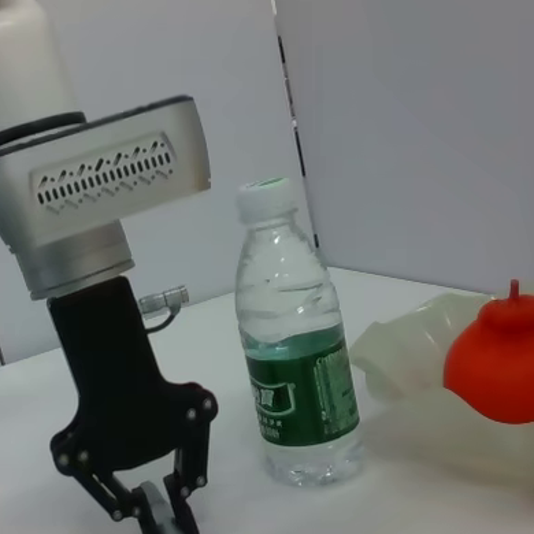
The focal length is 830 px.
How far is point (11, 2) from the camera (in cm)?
39.6
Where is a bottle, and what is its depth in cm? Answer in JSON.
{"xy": [297, 356], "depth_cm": 46.9}
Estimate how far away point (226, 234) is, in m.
0.985
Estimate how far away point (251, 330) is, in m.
0.479
